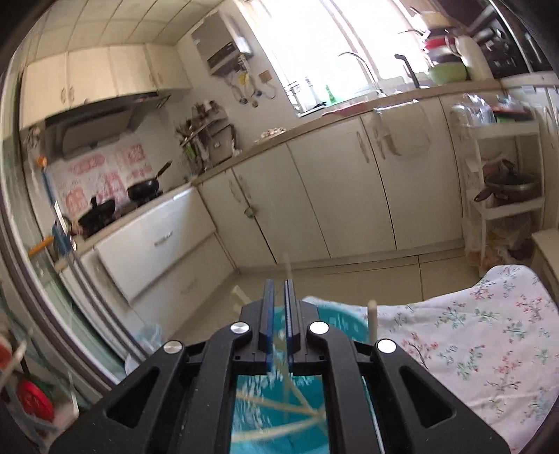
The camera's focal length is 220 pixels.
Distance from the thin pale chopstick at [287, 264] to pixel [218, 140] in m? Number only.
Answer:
1.14
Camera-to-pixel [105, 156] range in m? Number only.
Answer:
1.22
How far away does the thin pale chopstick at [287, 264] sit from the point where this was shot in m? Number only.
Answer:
1.35
